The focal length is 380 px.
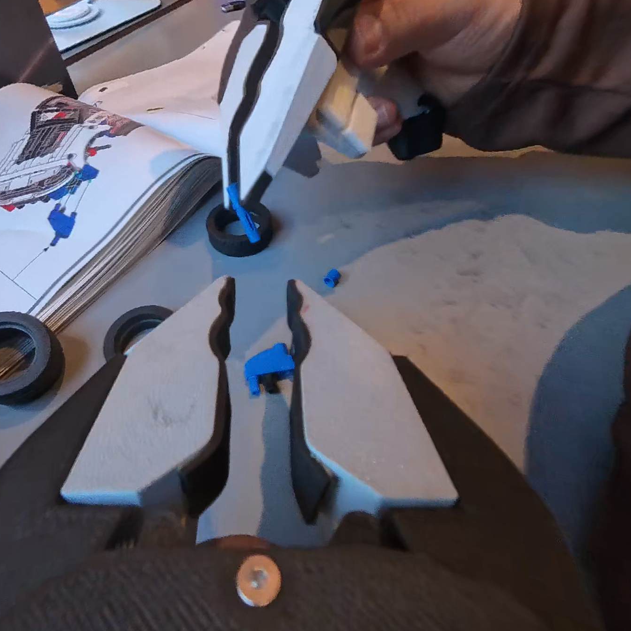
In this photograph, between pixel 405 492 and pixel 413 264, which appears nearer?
pixel 405 492

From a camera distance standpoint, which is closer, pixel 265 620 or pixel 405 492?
pixel 265 620

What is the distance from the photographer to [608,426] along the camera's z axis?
190 millimetres

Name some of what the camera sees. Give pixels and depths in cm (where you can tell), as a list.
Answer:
- black tyre [237,230]
- blue connector [268,364]: 18.7 cm

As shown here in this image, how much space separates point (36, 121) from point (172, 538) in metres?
0.321

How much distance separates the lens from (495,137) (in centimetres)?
25.2

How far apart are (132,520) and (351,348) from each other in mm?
62

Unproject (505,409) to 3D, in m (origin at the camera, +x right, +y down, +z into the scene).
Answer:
(0.087, 0.045, 0.192)

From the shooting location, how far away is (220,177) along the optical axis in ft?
0.894

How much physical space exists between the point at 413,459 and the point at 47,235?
0.786 ft

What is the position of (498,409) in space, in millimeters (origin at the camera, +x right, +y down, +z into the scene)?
(83, 45, 191)

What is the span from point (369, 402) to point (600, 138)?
256mm

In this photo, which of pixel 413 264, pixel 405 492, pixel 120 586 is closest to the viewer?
pixel 120 586

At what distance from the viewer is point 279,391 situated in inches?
7.36

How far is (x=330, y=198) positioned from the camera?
0.910 feet

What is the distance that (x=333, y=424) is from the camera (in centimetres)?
7.8

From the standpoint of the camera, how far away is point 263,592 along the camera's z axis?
0.052 metres

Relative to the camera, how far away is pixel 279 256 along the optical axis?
0.242 metres
